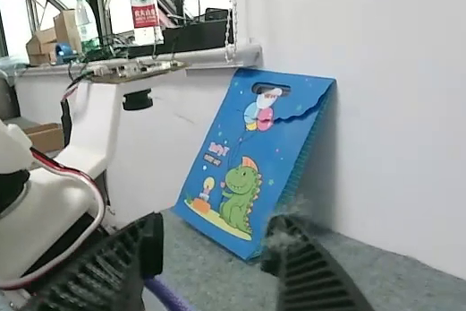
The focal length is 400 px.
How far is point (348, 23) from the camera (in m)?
0.500
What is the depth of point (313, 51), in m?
0.549
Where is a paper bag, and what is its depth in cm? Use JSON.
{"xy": [260, 163], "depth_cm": 56.2}
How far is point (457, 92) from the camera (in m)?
0.418
